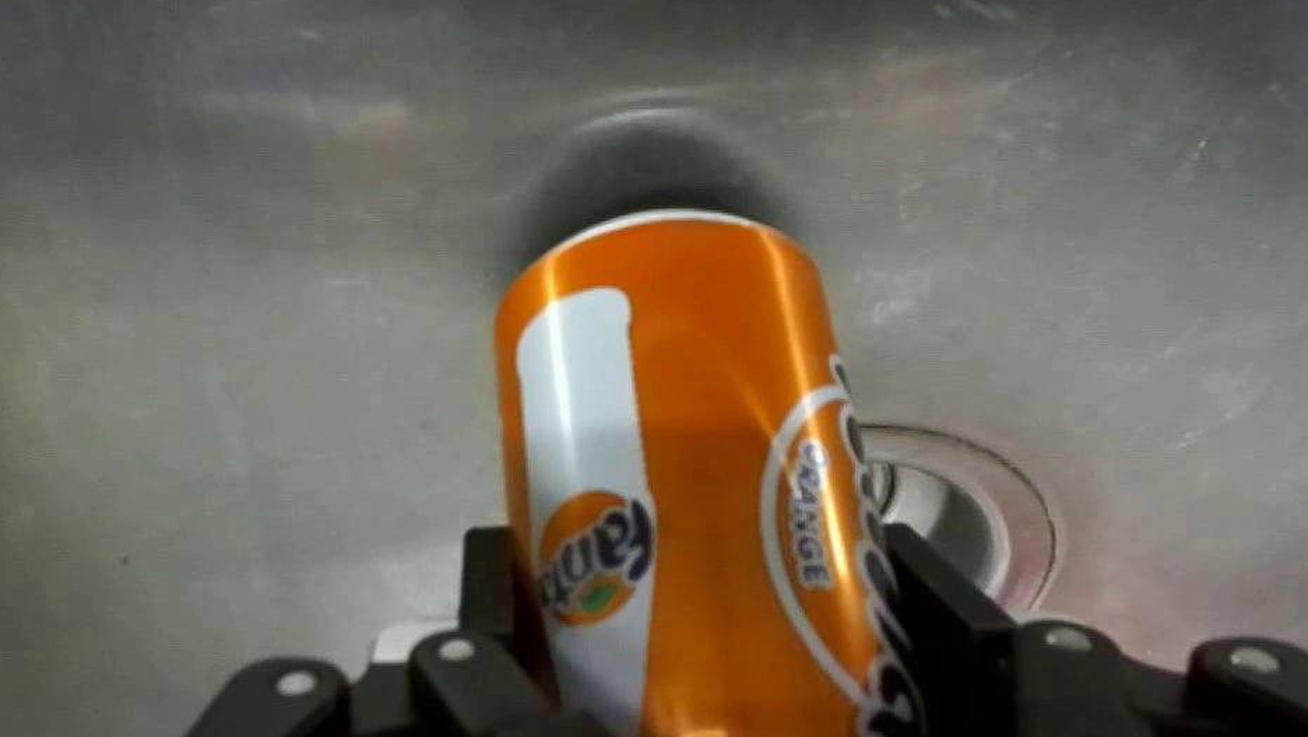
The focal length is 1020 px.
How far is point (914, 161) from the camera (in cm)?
16.8
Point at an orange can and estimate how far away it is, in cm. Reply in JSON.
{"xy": [717, 400], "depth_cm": 14.2}
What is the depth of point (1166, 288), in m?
0.186
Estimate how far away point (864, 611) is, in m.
0.135
